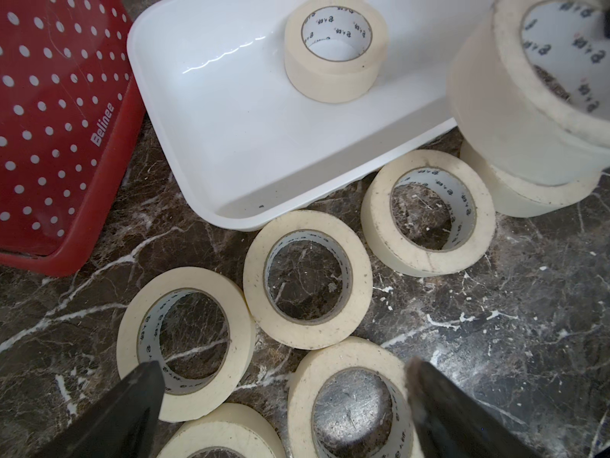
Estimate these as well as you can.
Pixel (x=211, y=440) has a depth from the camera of twenty centimetres.
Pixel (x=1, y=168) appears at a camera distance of sixteen centimetres.
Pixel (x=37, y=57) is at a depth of seventeen centimetres.
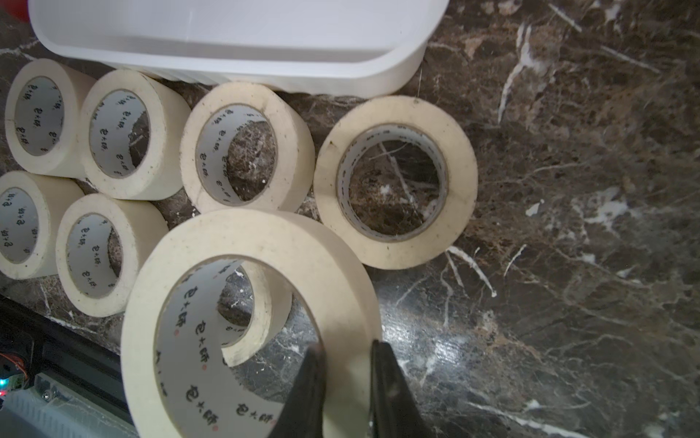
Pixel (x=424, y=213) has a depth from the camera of twenty-one centimetres.
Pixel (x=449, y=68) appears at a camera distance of twenty centimetres.
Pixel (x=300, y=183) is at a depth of twenty centimetres.
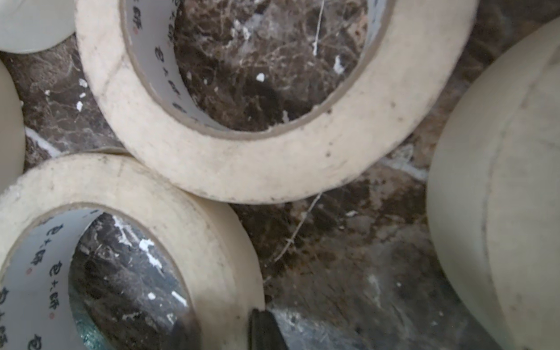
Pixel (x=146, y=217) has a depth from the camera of nine centimetres.
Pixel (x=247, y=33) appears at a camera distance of twelve centimetres.
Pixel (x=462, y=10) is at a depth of eight centimetres.
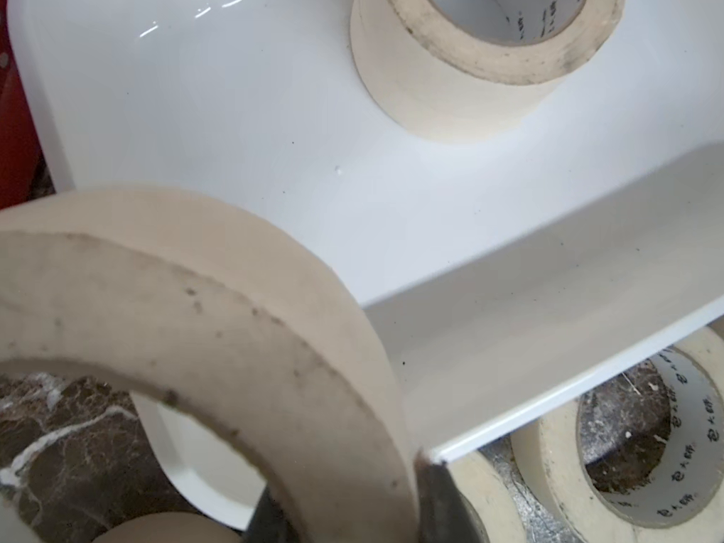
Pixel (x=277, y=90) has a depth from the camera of twenty-five centimetres.
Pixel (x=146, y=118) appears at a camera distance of twenty-four centimetres.
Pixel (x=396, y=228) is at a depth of twenty-six centimetres.
